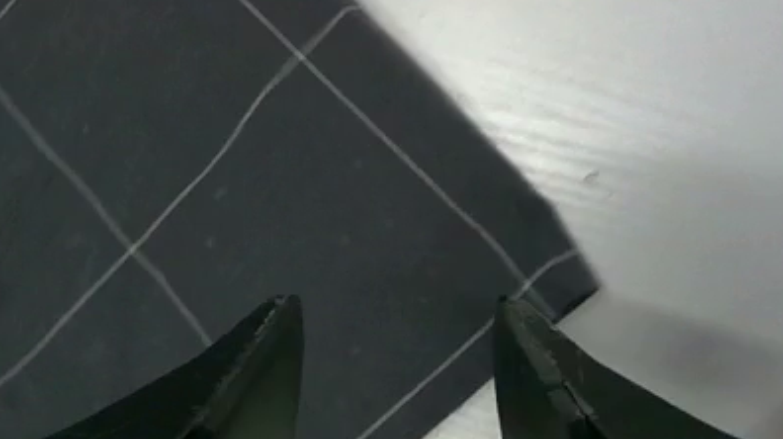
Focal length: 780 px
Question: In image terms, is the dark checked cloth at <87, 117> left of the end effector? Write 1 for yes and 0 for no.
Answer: 1

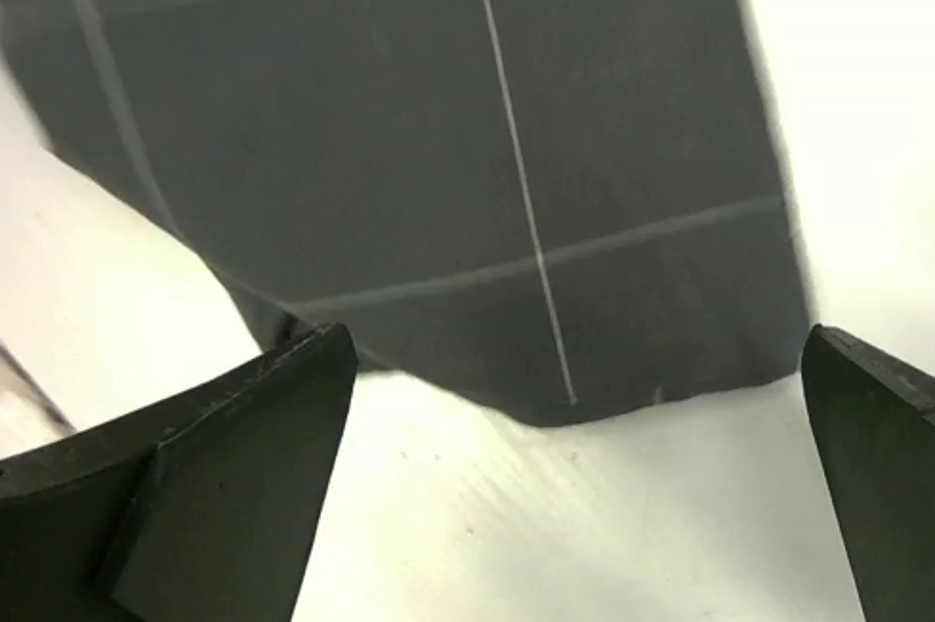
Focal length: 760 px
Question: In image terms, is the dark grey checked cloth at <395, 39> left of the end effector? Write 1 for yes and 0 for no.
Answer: 1

